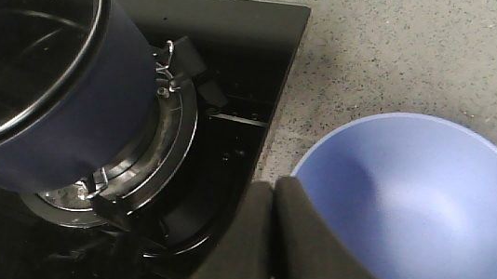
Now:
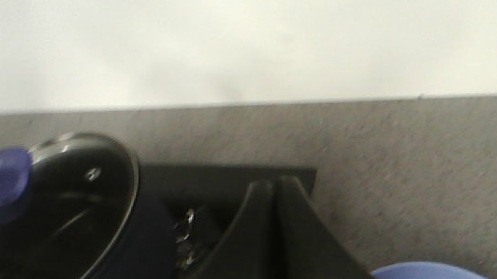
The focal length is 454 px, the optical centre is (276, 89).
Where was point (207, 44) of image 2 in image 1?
out of view
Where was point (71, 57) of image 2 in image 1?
out of view
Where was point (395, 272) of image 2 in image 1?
[381, 121]
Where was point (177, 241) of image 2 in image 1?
[157, 69]
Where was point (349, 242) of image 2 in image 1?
[338, 85]
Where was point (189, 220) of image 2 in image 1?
[169, 50]
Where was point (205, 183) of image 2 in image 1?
[188, 13]
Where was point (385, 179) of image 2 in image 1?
[385, 25]
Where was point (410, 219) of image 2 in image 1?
[406, 68]
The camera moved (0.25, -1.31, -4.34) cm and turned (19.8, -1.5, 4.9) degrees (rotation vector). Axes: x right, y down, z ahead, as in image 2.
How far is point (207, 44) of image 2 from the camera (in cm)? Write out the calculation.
Same point in image 1: out of view, so can't triangulate
Depth by eye ~ 56.4 cm
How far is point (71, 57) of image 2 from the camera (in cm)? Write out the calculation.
Same point in image 1: out of view, so can't triangulate
Depth by eye ~ 64.2 cm
